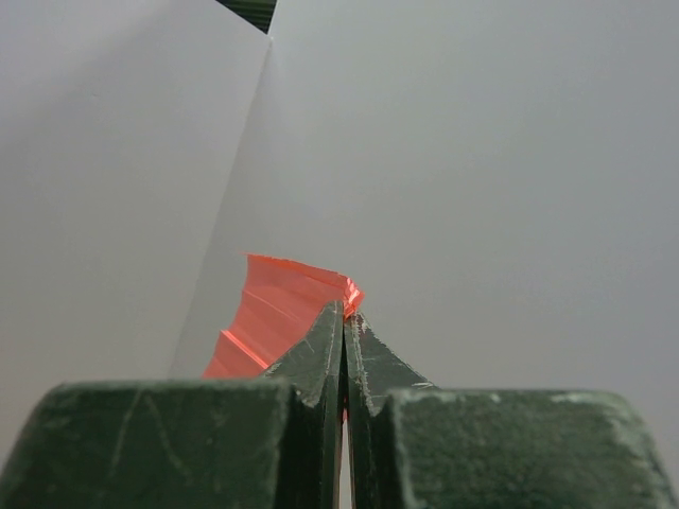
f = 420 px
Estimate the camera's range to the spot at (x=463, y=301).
529 millimeters.
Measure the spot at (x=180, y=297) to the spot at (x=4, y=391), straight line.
335 millimeters.
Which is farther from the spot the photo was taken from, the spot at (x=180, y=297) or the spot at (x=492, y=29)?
The spot at (x=180, y=297).
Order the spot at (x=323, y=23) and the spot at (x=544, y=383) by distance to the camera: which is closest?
The spot at (x=544, y=383).
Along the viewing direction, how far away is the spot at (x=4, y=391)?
695 millimeters.
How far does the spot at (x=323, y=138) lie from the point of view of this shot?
698 millimeters.
